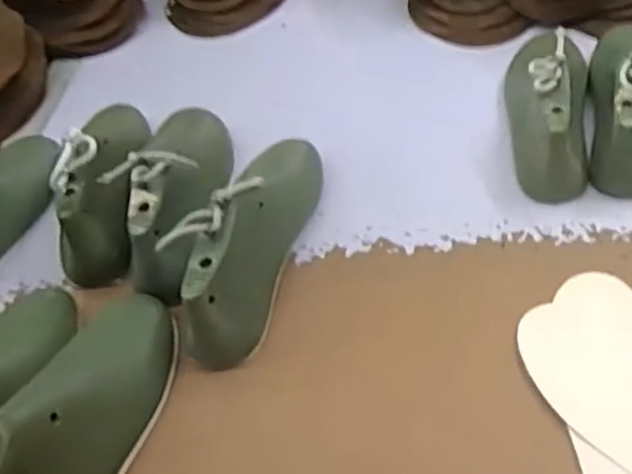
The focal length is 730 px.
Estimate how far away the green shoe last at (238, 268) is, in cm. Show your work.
Edges: (293, 139), (200, 367)
Real size ≈ 21.2 cm
Apparent size = √((293 - 200)² + (367 - 139)²) = 246 px
Distance = focal length × real size / apparent size = 730 × 21.2 / 246 = 62.9 cm
